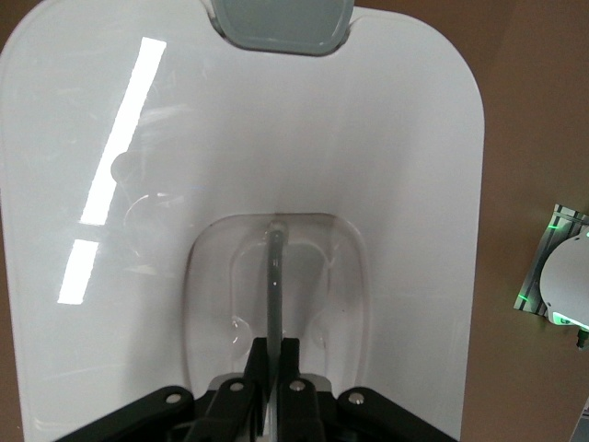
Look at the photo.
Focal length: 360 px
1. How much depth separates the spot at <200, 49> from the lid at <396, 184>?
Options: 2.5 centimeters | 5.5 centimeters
2.5 centimeters
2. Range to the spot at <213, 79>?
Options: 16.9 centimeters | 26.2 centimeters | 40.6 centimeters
16.9 centimeters
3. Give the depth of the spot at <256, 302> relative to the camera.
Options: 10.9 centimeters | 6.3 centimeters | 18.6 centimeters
18.6 centimeters
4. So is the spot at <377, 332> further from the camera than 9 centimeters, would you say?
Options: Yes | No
Yes
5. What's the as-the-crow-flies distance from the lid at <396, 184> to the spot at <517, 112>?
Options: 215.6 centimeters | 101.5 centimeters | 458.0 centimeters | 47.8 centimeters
47.8 centimeters
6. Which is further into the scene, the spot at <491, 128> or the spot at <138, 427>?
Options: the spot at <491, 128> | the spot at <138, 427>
the spot at <491, 128>
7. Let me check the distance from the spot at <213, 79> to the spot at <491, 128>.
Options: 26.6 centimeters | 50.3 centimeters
50.3 centimeters
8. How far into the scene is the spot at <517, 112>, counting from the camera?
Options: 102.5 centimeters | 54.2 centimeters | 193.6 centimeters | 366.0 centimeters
54.2 centimeters
